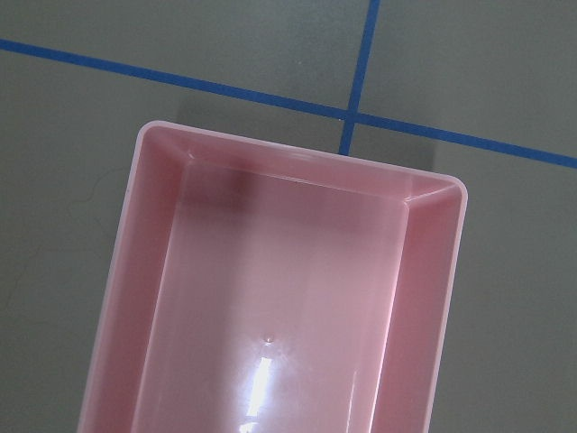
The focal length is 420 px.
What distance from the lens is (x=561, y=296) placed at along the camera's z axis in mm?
403

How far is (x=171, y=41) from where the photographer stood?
409 millimetres

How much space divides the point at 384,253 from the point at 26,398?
1.202 ft

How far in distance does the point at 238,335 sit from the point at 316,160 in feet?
0.615

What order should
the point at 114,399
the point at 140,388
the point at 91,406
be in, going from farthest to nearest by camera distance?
the point at 140,388 > the point at 114,399 > the point at 91,406

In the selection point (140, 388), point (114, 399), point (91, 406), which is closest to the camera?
point (91, 406)

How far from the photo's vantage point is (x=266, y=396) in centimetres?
39.2

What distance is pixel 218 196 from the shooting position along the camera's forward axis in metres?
0.400

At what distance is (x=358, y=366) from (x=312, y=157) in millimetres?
209

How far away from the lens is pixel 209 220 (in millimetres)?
399

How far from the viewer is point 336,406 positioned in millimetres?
392

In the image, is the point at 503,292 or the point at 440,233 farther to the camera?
the point at 503,292

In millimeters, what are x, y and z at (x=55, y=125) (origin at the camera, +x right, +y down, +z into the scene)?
(-227, -87, 404)

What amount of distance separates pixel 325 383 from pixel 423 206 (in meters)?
0.189

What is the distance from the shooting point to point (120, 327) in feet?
1.064

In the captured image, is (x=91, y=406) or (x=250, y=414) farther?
(x=250, y=414)

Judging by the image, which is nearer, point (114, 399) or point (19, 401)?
point (114, 399)

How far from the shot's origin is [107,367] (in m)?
0.315

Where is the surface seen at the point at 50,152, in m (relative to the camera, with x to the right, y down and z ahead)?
(-0.231, -0.061, 0.403)

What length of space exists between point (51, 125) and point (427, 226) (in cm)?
36.5

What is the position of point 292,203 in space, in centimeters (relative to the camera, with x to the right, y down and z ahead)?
(0.3, -1.1, 40.1)

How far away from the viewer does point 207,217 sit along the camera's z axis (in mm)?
399

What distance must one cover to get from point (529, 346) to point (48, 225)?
47.7cm
